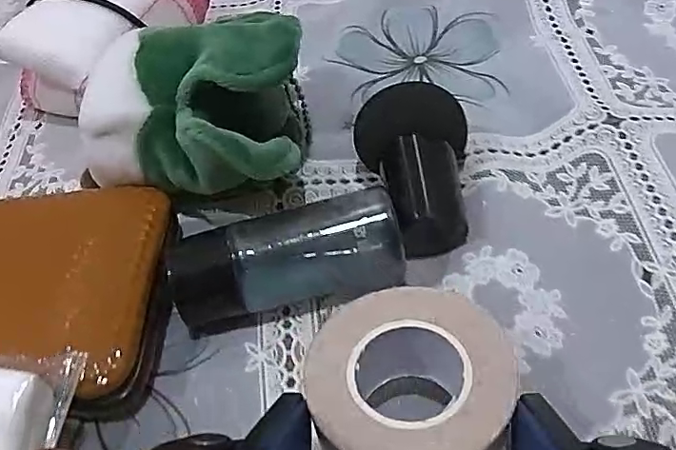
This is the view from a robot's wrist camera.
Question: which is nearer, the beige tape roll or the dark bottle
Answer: the beige tape roll

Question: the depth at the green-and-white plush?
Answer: 21.4 cm

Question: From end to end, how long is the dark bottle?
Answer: 7.0 cm

